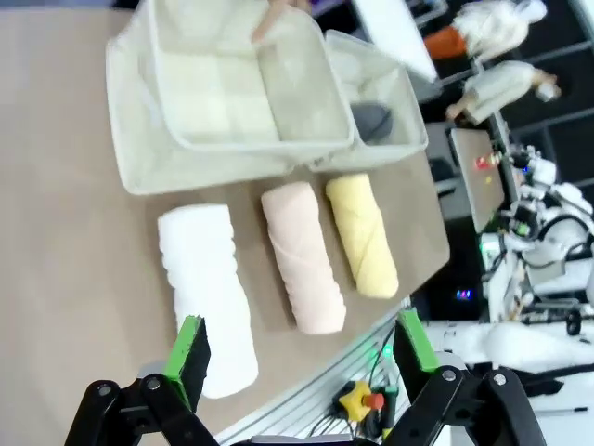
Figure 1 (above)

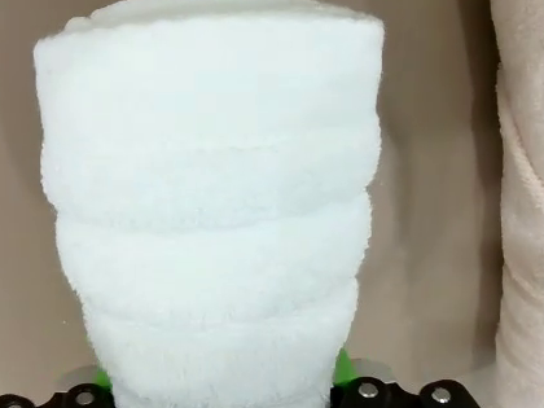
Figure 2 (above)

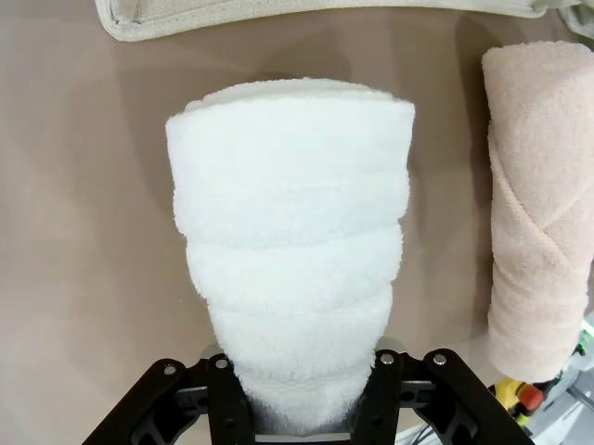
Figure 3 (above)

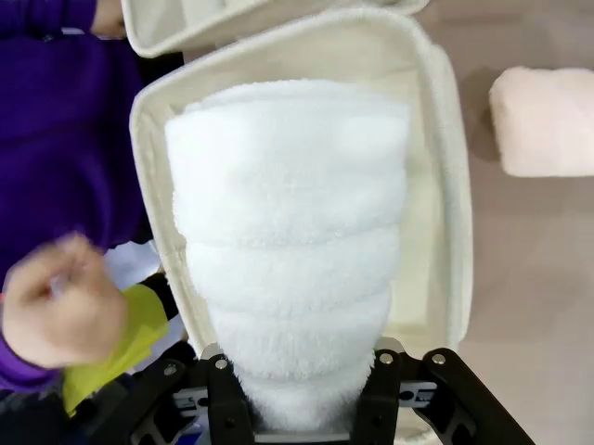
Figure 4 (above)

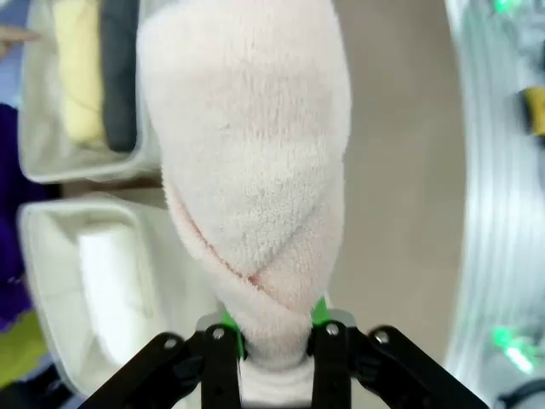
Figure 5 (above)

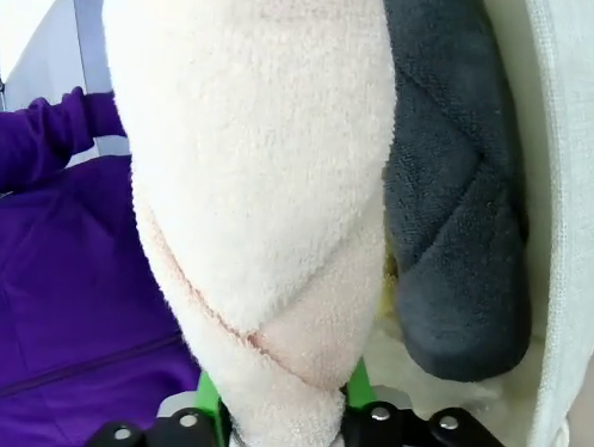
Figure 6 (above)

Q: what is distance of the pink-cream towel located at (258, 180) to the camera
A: approx. 8.4 cm
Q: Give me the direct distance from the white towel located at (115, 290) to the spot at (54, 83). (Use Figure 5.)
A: approx. 31.9 cm
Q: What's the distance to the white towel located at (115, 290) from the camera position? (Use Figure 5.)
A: approx. 37.3 cm
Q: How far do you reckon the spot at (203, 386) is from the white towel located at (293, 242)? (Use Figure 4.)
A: approx. 5.8 cm
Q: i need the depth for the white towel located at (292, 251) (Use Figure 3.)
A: approx. 7.8 cm
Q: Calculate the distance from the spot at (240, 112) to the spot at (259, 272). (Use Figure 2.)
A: approx. 2.7 cm
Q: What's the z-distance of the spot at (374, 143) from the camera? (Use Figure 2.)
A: approx. 8.7 cm
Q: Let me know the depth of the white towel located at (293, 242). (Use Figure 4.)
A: approx. 7.8 cm
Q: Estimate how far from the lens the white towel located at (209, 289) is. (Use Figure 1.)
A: approx. 32.8 cm
